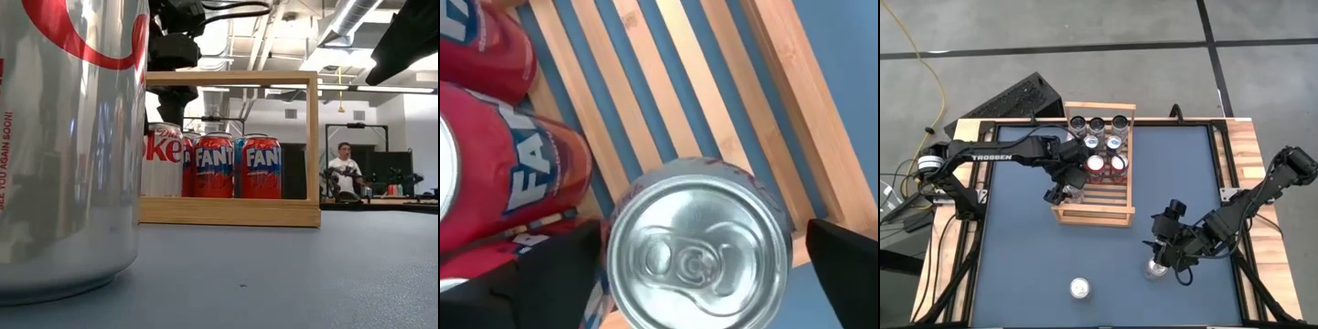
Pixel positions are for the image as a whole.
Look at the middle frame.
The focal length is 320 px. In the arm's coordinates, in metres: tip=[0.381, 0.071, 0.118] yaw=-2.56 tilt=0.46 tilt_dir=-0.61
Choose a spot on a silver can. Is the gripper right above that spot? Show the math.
Silver can: at (696, 256)
Going straight down, the gripper lands at: (704, 233)
Offset right in the picture ≈ -0.001 m
Offset up in the picture ≈ -0.005 m
Picture right, in the arm's axes = (cos(yaw), sin(yaw)) = (cos(-2.56), sin(-2.56)) = (-0.836, -0.549)
Picture up, in the arm's axes = (-sin(yaw), cos(yaw)) = (0.549, -0.836)
Move = offset right * picture right + offset up * picture up = -0.001 * (-0.836, -0.549) + (-0.005) * (0.549, -0.836) = (-0.002, 0.005) m
New position = tip + move = (0.381, 0.071) + (-0.002, 0.005) = (0.379, 0.076) m
Length of the move = sqrt((-0.002)^2 + 0.005^2) = 0.005 m
Lined up (within 0.02 m)? 0.005 < 0.02, so yes
